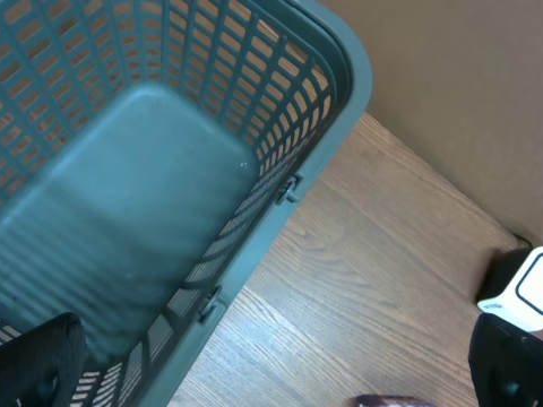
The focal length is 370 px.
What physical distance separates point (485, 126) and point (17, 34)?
59.6 cm

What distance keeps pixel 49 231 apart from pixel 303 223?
0.350 meters

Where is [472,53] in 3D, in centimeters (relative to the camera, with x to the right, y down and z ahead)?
(26.9, -20.1, 49.0)

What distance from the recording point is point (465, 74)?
1.696ft

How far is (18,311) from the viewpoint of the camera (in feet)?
1.388

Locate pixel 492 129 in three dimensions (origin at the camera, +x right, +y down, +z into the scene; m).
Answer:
(0.334, -0.112, 0.553)

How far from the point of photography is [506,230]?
67.3 centimetres

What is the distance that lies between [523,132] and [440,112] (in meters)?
0.119

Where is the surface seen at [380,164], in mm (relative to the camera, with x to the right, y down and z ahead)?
(190, -68, 642)

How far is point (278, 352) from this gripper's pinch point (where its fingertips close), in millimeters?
454

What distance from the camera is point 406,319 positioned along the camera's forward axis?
0.576 metres

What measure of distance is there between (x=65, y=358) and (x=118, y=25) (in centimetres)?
42.7

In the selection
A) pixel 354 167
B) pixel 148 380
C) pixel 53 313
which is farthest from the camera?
pixel 354 167

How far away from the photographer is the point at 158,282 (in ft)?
1.549

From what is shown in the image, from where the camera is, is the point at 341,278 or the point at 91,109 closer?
the point at 91,109

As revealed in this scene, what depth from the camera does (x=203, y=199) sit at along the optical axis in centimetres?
51.6

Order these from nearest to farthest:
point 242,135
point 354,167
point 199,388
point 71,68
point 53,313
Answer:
point 71,68 → point 53,313 → point 199,388 → point 242,135 → point 354,167

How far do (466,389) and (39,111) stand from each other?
2.306ft

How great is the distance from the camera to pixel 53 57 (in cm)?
36.7

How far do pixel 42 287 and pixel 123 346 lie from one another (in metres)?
0.121

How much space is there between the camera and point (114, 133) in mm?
508

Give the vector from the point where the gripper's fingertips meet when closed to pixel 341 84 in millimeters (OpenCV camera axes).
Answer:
(65, -143, 240)

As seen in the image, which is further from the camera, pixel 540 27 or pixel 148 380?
pixel 540 27

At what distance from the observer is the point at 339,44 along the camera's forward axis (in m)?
0.329

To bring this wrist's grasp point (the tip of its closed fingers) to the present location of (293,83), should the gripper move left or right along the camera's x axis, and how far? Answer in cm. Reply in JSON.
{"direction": "right", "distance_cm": 2.4}

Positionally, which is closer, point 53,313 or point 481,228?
point 53,313

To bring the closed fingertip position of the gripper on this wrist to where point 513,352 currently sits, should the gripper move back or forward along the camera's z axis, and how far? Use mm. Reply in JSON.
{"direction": "back", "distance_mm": 19}
